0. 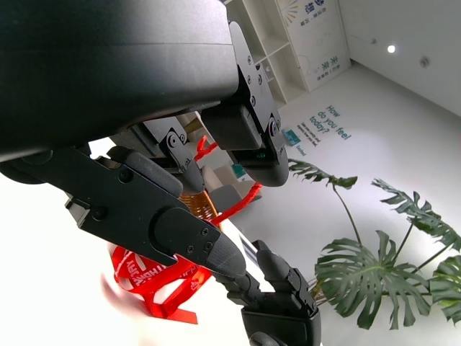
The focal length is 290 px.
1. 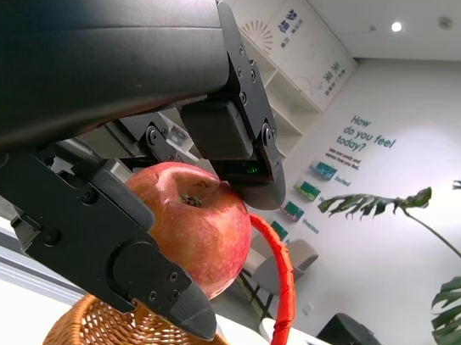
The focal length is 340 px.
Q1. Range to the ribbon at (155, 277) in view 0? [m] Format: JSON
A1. {"result_m": 0.33}

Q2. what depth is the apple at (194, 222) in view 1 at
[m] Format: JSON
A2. {"result_m": 0.12}

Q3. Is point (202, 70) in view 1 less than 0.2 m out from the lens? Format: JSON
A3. {"result": true}

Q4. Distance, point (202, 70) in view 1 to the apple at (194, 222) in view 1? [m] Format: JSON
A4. {"result_m": 0.05}

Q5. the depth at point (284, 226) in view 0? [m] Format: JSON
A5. {"result_m": 3.09}

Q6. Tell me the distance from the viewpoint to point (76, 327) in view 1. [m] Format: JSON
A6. {"result_m": 0.23}

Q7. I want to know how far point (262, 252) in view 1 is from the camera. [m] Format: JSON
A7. {"result_m": 3.29}

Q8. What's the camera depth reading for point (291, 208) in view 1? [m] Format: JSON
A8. {"result_m": 3.69}

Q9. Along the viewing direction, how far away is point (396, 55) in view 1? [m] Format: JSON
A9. {"result_m": 3.46}

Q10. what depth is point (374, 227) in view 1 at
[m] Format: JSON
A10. {"result_m": 2.86}

